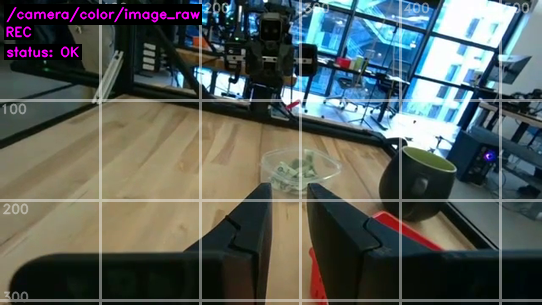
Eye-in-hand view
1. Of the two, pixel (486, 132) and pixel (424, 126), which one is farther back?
pixel (424, 126)
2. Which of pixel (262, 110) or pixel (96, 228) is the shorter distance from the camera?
pixel (96, 228)
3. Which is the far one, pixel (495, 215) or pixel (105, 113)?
pixel (495, 215)
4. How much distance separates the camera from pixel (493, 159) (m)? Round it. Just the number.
3.1
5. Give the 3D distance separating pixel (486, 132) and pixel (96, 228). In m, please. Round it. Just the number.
4.0
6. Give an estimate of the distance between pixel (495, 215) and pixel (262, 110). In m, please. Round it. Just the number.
2.9
